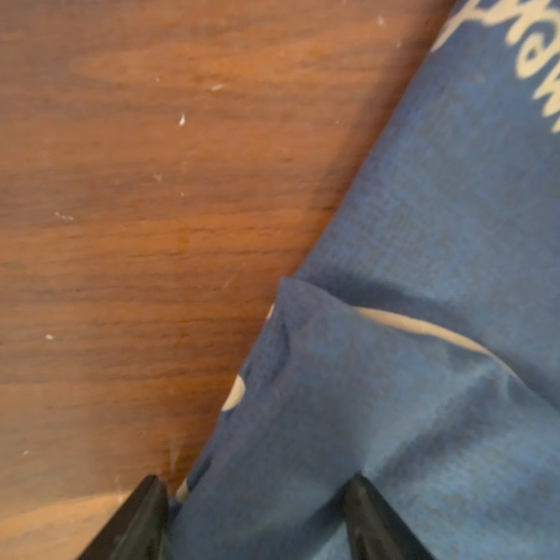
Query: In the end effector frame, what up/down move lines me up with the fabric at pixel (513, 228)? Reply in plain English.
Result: To bring the jaws onto the fabric vertically in the wrist view, the gripper should travel 6.3cm up.
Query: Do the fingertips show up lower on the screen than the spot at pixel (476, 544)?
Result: No.
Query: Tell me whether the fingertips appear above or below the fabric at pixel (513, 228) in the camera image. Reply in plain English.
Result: In the camera image, the fingertips are below the fabric at pixel (513, 228).
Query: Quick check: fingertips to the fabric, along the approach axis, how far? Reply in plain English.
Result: The forward offset of the fabric from the gripper's fingertips along the tool axis is 2.4cm.
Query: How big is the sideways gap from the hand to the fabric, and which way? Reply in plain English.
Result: I need to move sideways to line up with the fabric, and the move is 7.4cm to the right.
